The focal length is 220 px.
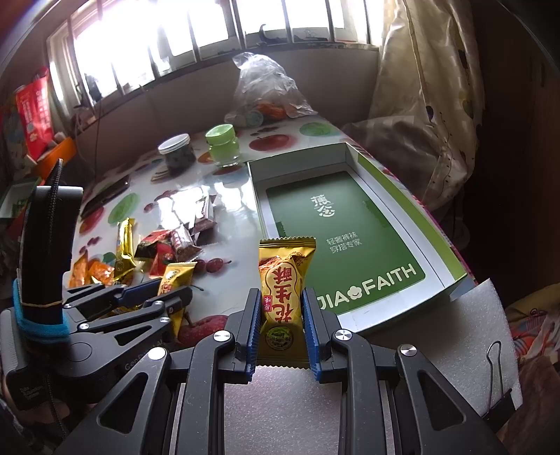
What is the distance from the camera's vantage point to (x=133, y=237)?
0.887ft

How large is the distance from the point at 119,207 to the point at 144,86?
42.8 cm

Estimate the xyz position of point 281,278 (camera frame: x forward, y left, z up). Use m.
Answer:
(0.118, -0.001, -0.022)

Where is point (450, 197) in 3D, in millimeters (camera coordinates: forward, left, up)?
(431, -454, 108)

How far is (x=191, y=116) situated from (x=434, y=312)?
2.351 feet

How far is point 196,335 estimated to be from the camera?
166 millimetres

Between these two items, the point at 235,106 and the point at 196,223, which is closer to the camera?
the point at 196,223

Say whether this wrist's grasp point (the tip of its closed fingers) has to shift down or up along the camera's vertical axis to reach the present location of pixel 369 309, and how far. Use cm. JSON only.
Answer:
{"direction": "down", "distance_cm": 2.1}

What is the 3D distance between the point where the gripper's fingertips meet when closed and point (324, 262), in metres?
0.078

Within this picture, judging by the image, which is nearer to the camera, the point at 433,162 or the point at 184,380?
the point at 184,380

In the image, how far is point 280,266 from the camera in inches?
4.79

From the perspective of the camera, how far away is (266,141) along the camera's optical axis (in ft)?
1.346

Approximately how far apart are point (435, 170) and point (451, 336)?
50.4 centimetres

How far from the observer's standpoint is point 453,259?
13.4 cm

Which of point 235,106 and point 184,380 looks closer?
point 184,380

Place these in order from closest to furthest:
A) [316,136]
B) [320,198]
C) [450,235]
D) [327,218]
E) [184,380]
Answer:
[184,380]
[327,218]
[320,198]
[316,136]
[450,235]

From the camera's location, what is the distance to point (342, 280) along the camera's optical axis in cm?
18.0

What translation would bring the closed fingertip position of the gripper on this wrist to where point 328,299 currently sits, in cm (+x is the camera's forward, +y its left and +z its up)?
(4.1, -3.9, -1.4)

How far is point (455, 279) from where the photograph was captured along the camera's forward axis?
13.4cm

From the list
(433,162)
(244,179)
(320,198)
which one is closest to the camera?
(320,198)

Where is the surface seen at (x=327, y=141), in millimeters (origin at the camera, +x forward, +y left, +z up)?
(370, -91, 183)

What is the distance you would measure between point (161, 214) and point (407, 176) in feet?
1.928

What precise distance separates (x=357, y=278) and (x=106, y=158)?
0.812 metres

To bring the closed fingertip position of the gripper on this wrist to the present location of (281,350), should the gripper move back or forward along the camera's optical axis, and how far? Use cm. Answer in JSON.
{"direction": "back", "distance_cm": 2.9}

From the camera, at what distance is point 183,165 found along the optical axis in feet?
1.283

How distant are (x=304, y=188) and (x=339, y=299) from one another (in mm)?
158

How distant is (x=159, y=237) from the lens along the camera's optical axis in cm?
24.5
